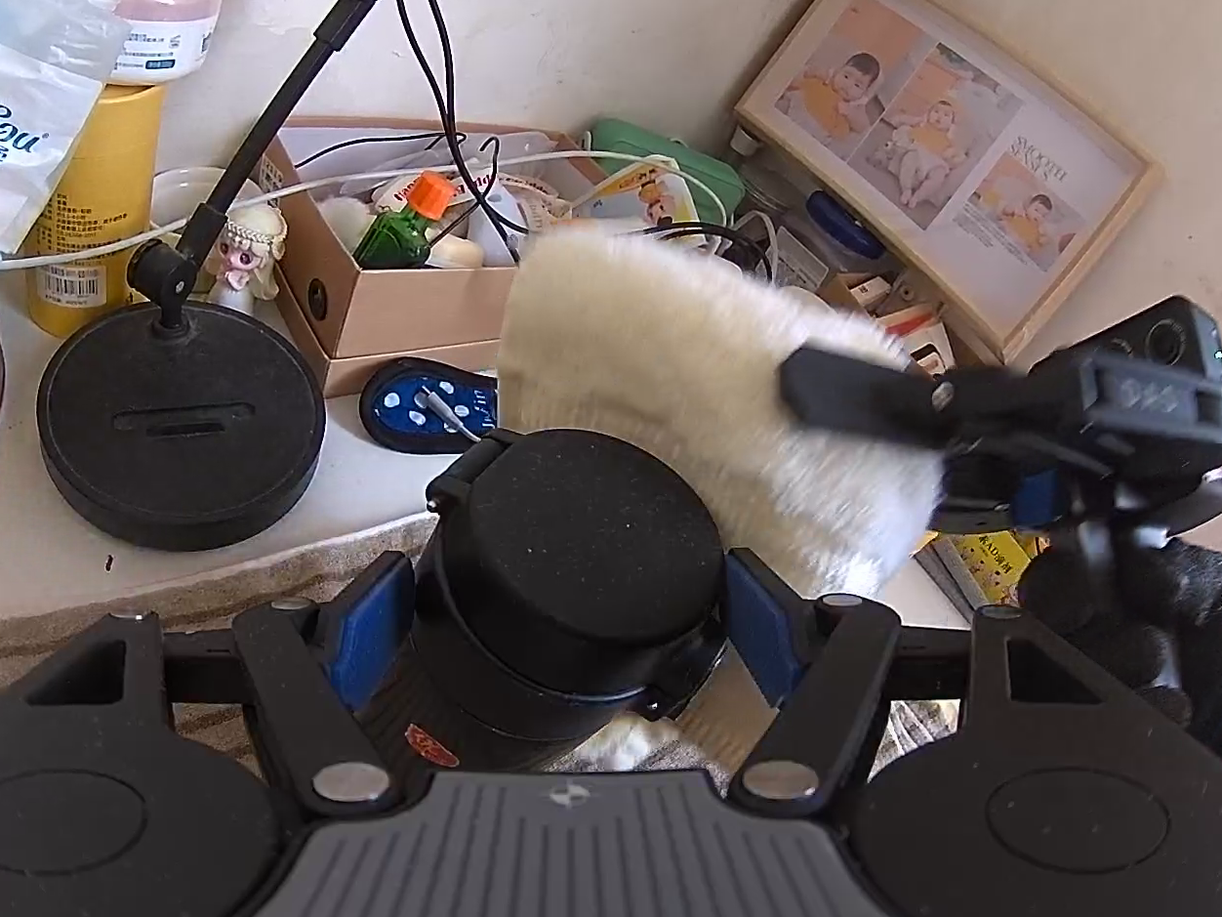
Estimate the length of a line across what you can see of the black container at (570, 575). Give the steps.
Real size ≈ 5.6 cm
Opposite edges: (417, 603), (718, 598)
Size in the image = √((718 − 417)² + (603 − 598)²) = 301 px
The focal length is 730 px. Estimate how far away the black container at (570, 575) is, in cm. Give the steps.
Distance from the camera = focal length × real size ÷ size in the image = 730 × 5.6 ÷ 301 = 13.6 cm
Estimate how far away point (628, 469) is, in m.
0.151
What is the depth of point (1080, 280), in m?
0.523
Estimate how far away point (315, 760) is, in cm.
6.1
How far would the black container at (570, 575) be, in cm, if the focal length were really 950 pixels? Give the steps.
Distance from the camera = focal length × real size ÷ size in the image = 950 × 5.6 ÷ 301 = 17.7 cm
